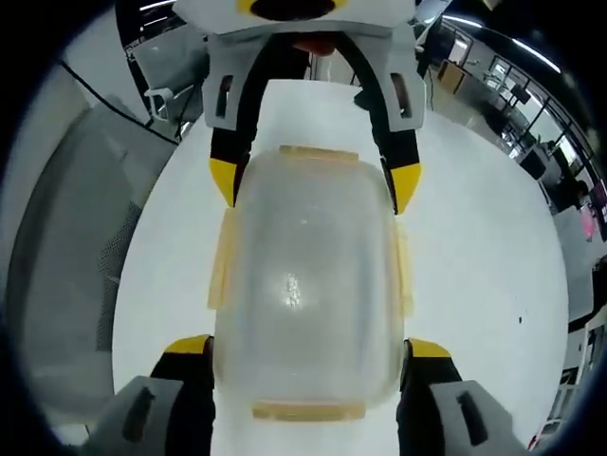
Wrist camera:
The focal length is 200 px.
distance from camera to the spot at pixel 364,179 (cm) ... 21.4
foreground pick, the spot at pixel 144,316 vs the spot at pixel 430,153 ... spot at pixel 144,316
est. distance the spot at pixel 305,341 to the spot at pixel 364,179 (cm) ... 18.2
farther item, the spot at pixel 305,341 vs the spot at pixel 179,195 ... spot at pixel 179,195
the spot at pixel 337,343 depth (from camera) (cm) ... 16.3
